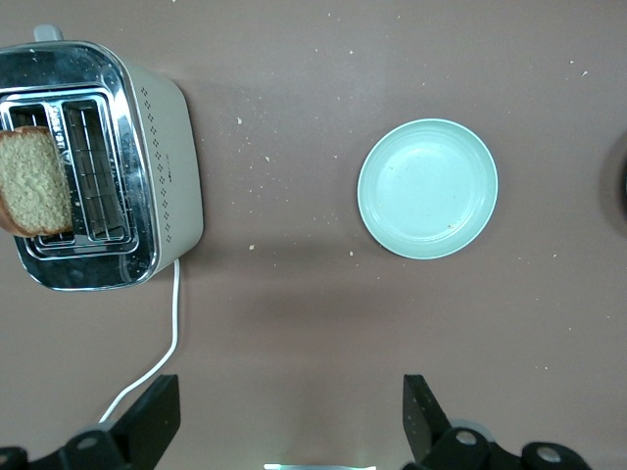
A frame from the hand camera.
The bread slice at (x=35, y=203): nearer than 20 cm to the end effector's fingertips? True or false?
false
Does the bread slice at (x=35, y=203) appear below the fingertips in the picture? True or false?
false
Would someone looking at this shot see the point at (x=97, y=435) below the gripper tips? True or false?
true
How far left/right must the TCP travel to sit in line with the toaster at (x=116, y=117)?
18.4 cm to the left
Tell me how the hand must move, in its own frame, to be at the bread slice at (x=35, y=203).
26.3 cm to the left, then 7.9 cm up, then 20.9 cm forward
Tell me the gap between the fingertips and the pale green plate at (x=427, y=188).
44.6 cm
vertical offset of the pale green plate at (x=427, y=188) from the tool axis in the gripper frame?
10.1 cm up
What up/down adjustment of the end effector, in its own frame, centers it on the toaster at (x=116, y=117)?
16.1 cm up
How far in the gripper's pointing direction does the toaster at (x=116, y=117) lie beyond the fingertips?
21.5 cm
